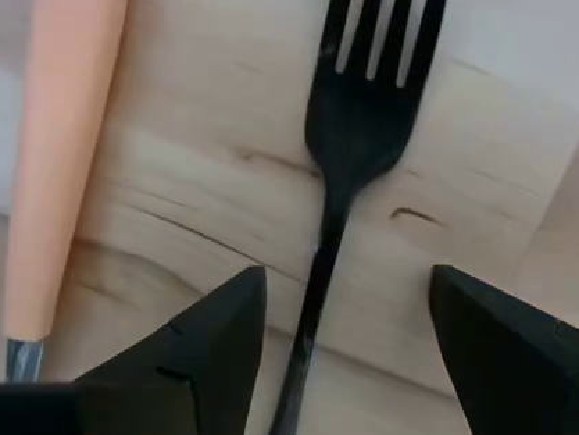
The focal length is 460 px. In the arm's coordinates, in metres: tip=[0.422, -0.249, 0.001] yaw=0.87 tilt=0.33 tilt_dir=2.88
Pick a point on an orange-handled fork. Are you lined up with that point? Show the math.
Orange-handled fork: pixel (63, 174)
Where the gripper would land: (360, 288)
Error right in the image: about -0.069 m
Error up in the image: about 0.027 m
Image right, in the arm's axes = (cos(yaw), sin(yaw)) = (cos(0.87), sin(0.87)) = (0.645, 0.764)
Image up, in the arm's axes = (-sin(yaw), cos(yaw)) = (-0.764, 0.645)
Move = error right * image right + error up * image up = -0.069 * (0.645, 0.764) + 0.027 * (-0.764, 0.645) = (-0.065, -0.035) m
Target = tip + move = (0.422, -0.249) + (-0.065, -0.035) = (0.357, -0.284) m
Length of the move = sqrt((-0.065)^2 + (-0.035)^2) = 0.074 m
Lined up (within 0.02 m)? 0.074 >= 0.02, so no
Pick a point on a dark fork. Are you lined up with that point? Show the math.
Dark fork: pixel (346, 131)
Where the gripper would land: (360, 288)
Error right in the image: about -0.003 m
Error up in the image: about 0.036 m
Image right, in the arm's axes = (cos(yaw), sin(yaw)) = (cos(0.87), sin(0.87)) = (0.645, 0.764)
Image up, in the arm's axes = (-sin(yaw), cos(yaw)) = (-0.764, 0.645)
Move = error right * image right + error up * image up = -0.003 * (0.645, 0.764) + 0.036 * (-0.764, 0.645) = (-0.029, 0.021) m
Target = tip + move = (0.422, -0.249) + (-0.029, 0.021) = (0.393, -0.228) m
Length of the move = sqrt((-0.029)^2 + 0.021^2) = 0.036 m
Lined up (within 0.02 m)? 0.036 >= 0.02, so no
